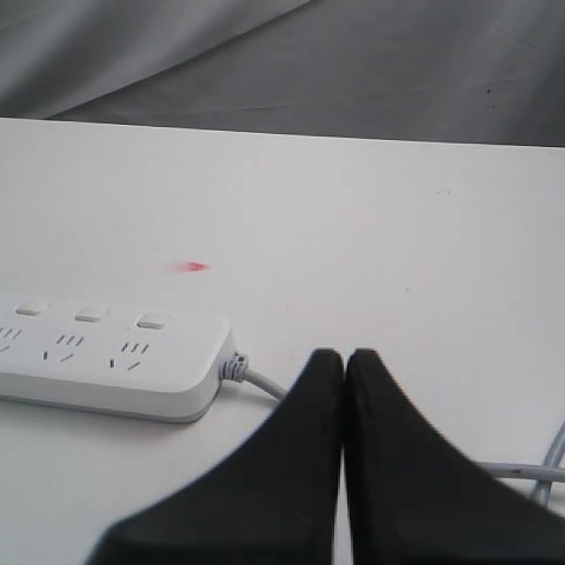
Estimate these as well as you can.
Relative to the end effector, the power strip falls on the left.
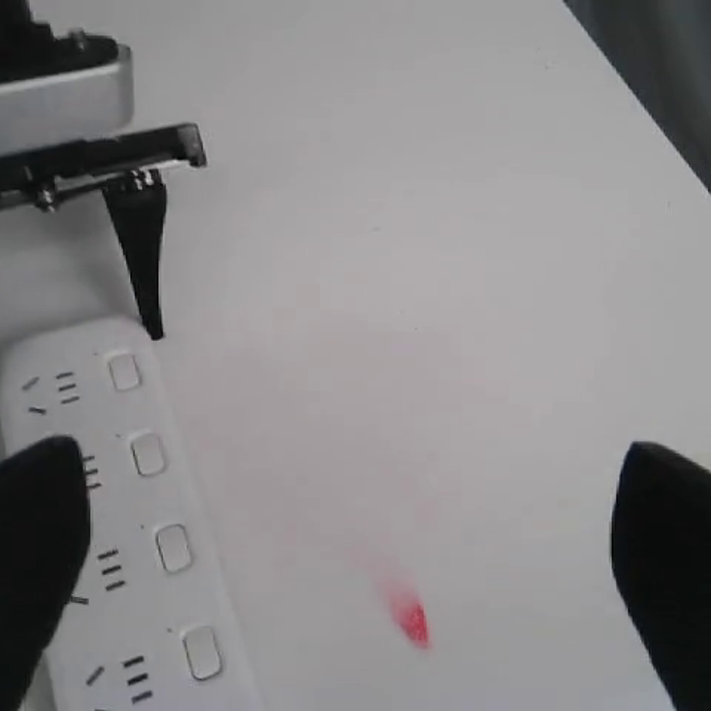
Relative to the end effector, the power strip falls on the left.
